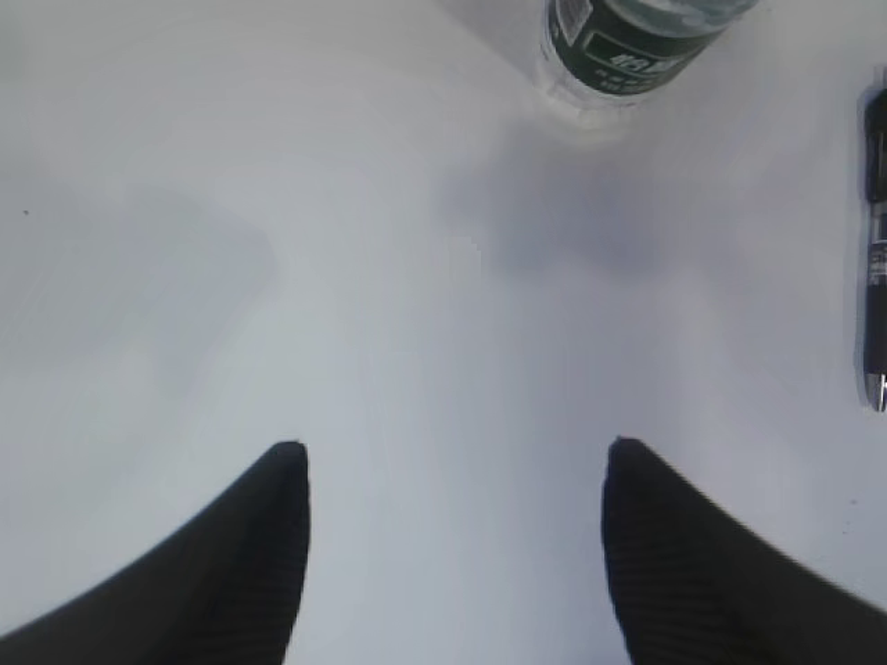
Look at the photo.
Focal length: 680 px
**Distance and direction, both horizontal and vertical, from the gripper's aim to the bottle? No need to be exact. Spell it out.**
Five centimetres to the right, seven centimetres up.

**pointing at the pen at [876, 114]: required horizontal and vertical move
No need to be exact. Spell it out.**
Seventeen centimetres to the right, five centimetres up.

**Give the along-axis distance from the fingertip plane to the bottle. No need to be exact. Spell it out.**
Thirteen centimetres.

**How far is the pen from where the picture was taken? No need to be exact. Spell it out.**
Twenty-eight centimetres.

